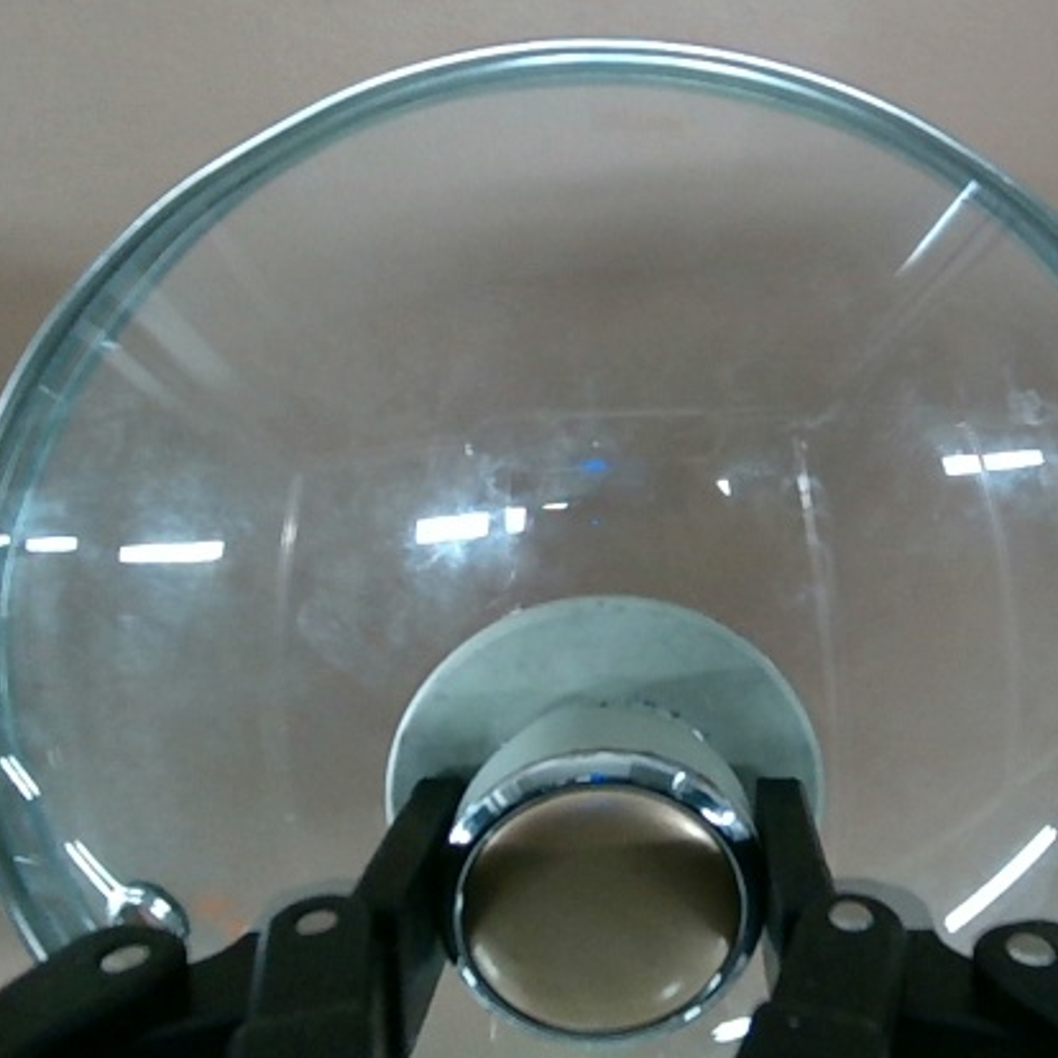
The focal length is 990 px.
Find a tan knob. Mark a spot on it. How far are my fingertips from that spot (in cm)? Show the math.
Where the fingertips would meet: at (607, 830), depth ≈ 16.4 cm
Tan knob: at (601, 893), depth ≈ 13.0 cm
Ahead = object depth − fingertip depth = 13.0 − 16.4 = -3.4 cm
Right of the fingertips ≈ 0.1 cm
Down from the fingertips ≈ -0.4 cm
Straight-line distance = √(ahead² + right² + down²) = √((-3.4)² + 0.1² + (-0.4)²) = 3.4 cm
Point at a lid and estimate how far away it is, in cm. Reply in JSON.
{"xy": [578, 318], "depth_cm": 35.7}
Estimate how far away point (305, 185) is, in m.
0.30
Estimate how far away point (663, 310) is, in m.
0.36
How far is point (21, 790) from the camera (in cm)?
19.0
